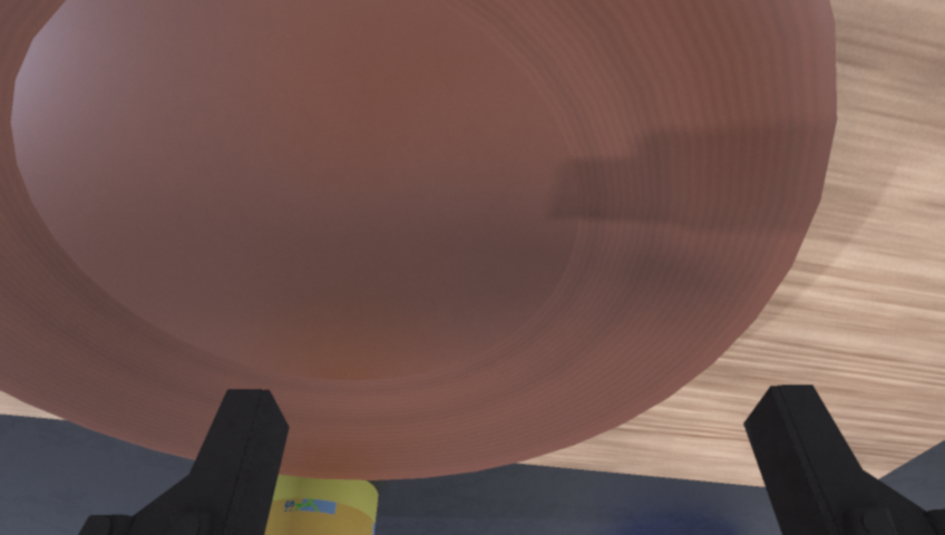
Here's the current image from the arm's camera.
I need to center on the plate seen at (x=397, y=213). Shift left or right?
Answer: left
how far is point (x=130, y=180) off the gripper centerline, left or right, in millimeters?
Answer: left: 95
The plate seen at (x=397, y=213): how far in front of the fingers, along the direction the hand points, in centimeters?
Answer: 5.1
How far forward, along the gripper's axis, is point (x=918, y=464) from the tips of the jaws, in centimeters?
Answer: 5.1
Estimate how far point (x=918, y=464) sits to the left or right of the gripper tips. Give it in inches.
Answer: right: 7.9
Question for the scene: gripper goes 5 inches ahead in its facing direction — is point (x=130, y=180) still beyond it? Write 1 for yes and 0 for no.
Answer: 0
